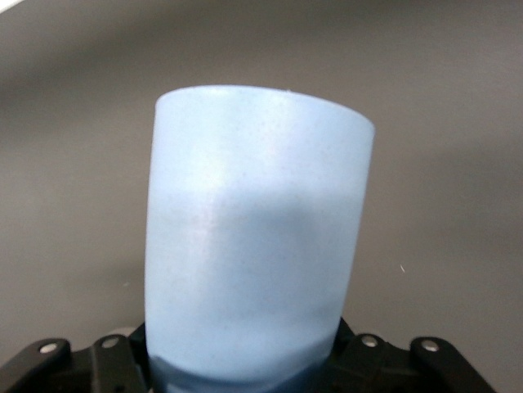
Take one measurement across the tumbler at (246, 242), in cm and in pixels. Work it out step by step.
True size ≈ 6.6 cm
Edge pixels: (146, 234), (354, 251)
Apparent size = √((354 − 146)² + (251 − 234)²) = 209 px
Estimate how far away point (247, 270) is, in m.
0.083
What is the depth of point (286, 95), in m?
0.077
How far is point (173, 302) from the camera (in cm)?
8.9
